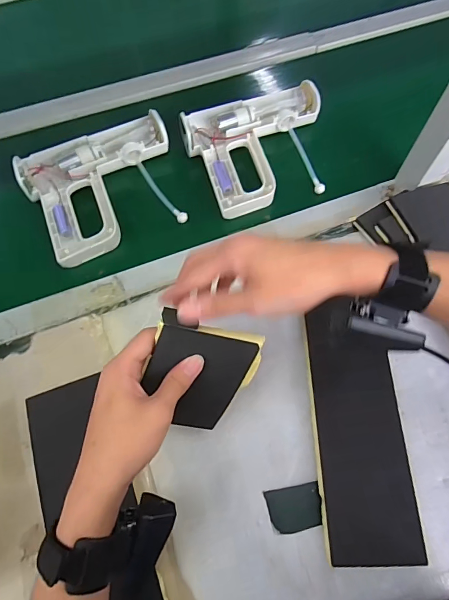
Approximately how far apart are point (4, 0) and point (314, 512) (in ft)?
4.10

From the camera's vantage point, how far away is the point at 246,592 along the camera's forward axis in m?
0.37

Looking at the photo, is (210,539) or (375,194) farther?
(375,194)

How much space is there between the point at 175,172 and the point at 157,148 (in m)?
0.09

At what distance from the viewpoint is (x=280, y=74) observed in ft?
2.25

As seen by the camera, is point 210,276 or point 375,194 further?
point 375,194

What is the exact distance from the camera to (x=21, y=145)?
0.76m

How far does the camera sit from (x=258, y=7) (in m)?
1.05

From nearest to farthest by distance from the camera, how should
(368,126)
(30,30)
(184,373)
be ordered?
(184,373) → (368,126) → (30,30)

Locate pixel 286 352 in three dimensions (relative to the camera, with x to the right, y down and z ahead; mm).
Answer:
(72, 61, 445)

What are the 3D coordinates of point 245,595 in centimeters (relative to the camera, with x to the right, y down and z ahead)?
(2.0, 28.3, 36.9)

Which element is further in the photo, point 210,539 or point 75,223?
point 75,223

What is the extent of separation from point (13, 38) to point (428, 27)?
1067 millimetres

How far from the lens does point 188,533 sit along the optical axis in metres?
0.40

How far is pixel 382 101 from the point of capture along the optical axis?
1.955ft

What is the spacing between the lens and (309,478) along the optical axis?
0.41m

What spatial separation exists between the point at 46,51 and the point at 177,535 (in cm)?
129.3

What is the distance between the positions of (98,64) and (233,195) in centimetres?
95.4

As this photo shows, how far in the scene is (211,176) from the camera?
0.55 meters

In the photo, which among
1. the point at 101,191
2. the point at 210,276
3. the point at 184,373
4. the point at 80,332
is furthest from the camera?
the point at 101,191

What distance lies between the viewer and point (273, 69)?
0.69 m

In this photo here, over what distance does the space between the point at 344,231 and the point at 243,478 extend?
34.4 cm

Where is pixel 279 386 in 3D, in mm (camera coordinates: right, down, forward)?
(63, 99, 439)
